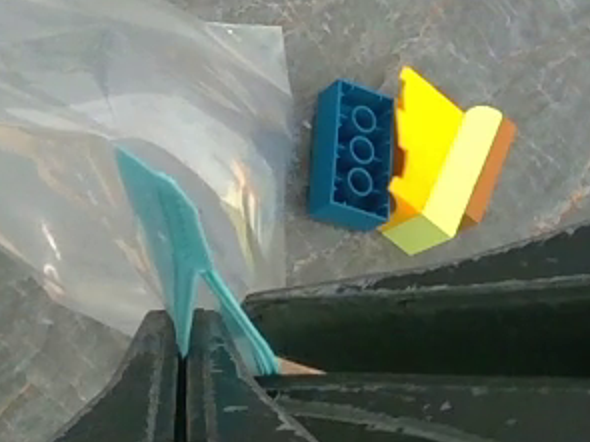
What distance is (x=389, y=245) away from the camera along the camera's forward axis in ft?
1.377

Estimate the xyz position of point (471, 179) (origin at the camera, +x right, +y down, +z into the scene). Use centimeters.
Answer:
(7.9, -1.9, 41.0)

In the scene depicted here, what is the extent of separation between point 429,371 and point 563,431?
38 mm

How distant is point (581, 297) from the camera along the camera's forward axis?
0.449ft

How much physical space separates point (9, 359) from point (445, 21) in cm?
30.4

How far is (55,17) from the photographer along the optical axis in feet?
1.142

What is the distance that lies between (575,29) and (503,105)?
9.3cm

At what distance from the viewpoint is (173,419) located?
0.100 meters

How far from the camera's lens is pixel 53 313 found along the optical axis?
0.325 m

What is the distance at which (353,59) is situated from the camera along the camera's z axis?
0.444m

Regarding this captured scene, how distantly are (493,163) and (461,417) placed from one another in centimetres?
30.8

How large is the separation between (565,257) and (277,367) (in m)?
0.054

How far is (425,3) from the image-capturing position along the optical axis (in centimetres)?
48.3

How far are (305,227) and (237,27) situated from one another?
100 mm

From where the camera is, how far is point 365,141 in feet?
1.318

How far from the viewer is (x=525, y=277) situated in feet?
0.466

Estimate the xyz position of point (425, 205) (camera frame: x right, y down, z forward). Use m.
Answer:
(0.057, -0.007, 0.397)

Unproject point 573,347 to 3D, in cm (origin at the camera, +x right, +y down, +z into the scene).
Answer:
(4.4, 2.0, 14.5)
